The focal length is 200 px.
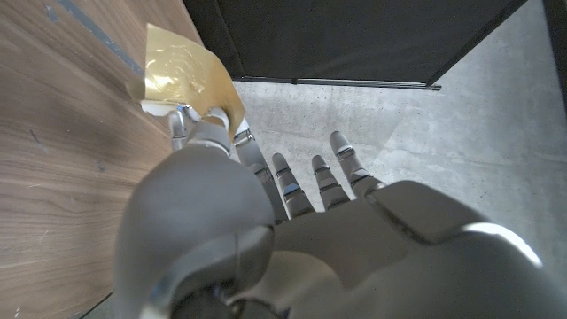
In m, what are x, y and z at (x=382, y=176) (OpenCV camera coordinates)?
(0.451, 0.050, 0.862)

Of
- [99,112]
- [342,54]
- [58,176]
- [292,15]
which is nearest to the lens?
[58,176]

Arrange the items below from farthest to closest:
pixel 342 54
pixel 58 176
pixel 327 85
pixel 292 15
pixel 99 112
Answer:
1. pixel 327 85
2. pixel 342 54
3. pixel 292 15
4. pixel 99 112
5. pixel 58 176

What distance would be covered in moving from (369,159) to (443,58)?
16.05 inches

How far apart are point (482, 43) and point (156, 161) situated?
149.5 centimetres

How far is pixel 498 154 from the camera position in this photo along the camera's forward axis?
865mm

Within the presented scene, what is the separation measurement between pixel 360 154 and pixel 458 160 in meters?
0.423

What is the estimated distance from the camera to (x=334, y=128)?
91.7 cm

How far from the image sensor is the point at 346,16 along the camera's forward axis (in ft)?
1.876

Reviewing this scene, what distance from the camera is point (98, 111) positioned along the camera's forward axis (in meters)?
0.369

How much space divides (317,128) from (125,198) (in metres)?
0.744

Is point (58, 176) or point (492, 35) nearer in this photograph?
point (58, 176)

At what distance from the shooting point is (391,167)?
34.22 inches

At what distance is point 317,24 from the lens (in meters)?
0.606

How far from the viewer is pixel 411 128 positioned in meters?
0.902

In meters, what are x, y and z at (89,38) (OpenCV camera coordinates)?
(-0.325, -0.197, 0.337)

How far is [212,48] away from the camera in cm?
75.7

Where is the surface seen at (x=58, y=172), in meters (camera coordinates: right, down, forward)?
(-0.356, 0.012, 0.319)

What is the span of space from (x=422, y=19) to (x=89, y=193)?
88.4 cm

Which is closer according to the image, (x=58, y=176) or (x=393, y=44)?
(x=58, y=176)

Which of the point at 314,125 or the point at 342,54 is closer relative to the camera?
the point at 342,54

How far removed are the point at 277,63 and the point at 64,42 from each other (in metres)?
0.625

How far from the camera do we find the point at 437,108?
91.8 centimetres
